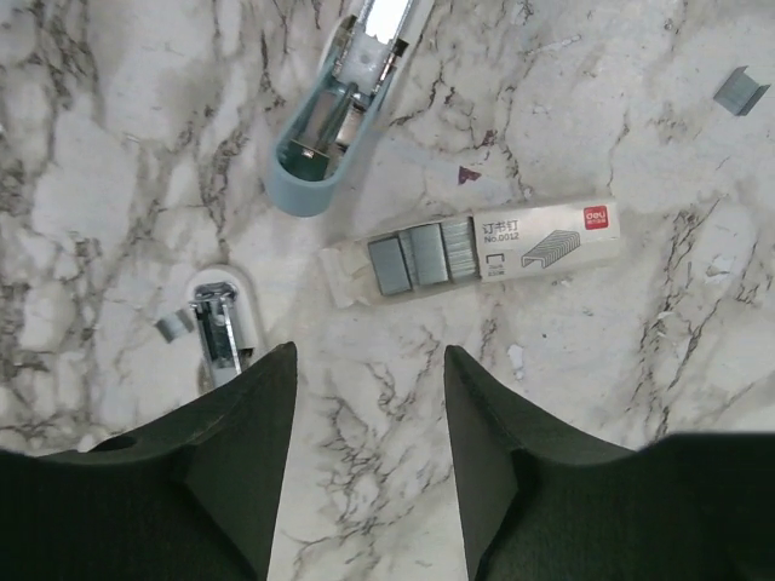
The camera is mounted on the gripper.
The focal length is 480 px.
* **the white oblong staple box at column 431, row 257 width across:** 29 millimetres
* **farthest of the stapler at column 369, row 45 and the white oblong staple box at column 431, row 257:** the white oblong staple box
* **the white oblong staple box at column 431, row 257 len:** 119 millimetres
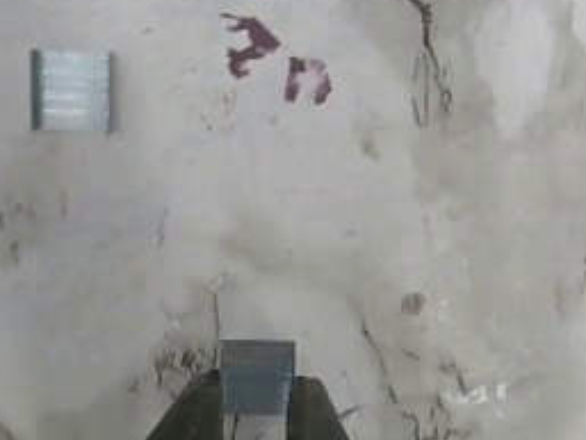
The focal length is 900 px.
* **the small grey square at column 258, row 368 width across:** 12 millimetres
